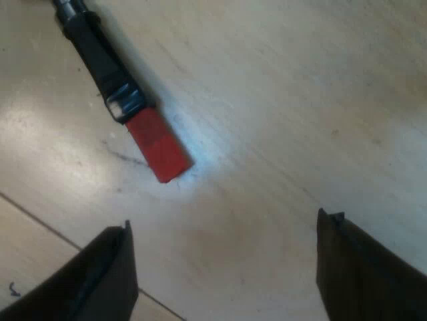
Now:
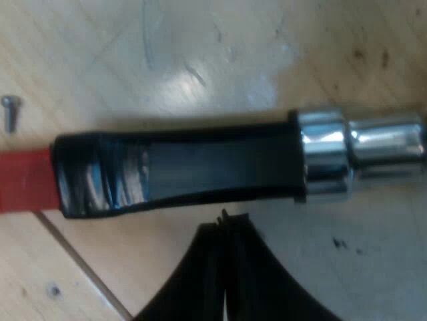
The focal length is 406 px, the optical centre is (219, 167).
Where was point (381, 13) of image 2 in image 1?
out of view
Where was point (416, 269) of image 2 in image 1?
[23, 52]
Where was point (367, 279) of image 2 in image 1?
[7, 65]
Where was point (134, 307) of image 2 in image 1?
out of view
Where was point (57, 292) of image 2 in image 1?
out of view
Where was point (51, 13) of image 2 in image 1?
out of view
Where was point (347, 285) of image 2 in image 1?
[0, 72]
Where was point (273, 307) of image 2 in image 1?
on the gripper
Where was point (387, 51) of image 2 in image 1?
out of view
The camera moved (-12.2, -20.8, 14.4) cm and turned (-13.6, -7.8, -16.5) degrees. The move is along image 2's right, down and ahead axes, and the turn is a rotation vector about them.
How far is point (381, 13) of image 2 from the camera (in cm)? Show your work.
In image 1: out of view, so can't triangulate
Depth by eye ≈ 11.2 cm
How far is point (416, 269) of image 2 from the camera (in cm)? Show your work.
In image 1: (23, 52)
Lens distortion: small
Without the rotation = (23, 52) rotated by (13.6, 7.8, 16.5) degrees = (125, -100)
Disparity in y = -100 - 269 = -369 px
Pixels from centre = -100 - 167 = -267 px
Depth = (focal length × move down - pixels from centre × move ahead) / disparity = (406 × (-20.8) - (-267) × 14.4) / (-369) = (-8444.8 - (-3844.8)) / (-369) = -4600 / (-369) = 12.5 cm
